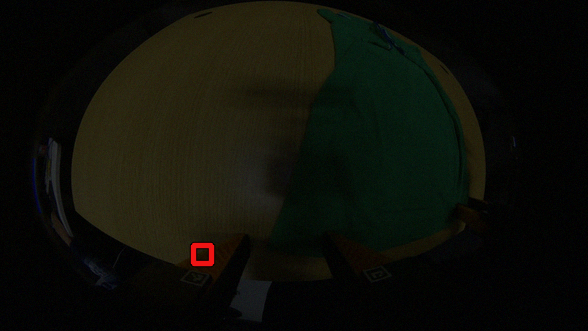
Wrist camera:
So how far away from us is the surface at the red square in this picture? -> 75 mm.
